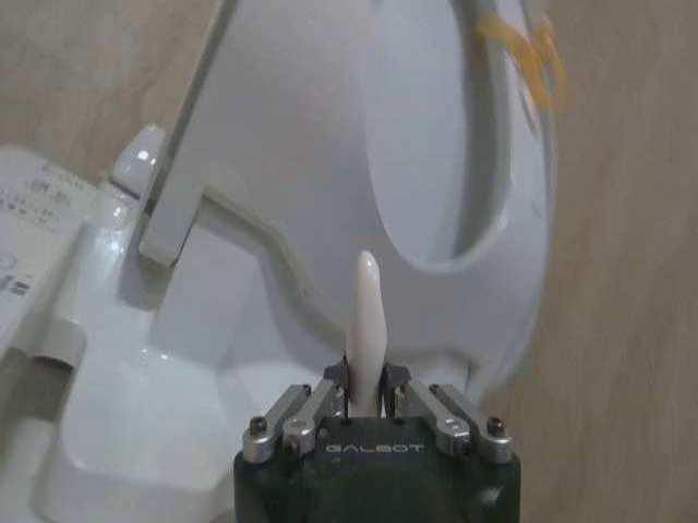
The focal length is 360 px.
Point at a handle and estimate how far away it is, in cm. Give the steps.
Position in the image: (365, 309)
Opposite edges: (347, 333), (386, 333)
Apparent span = 386 - 347 = 39 px
True span ~ 2.0 cm
Depth = focal length * true span / apparent span = 360 * 2.0 / 39 = 18.5 cm
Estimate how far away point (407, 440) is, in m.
0.128
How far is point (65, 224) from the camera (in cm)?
21.6
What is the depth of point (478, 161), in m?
0.402
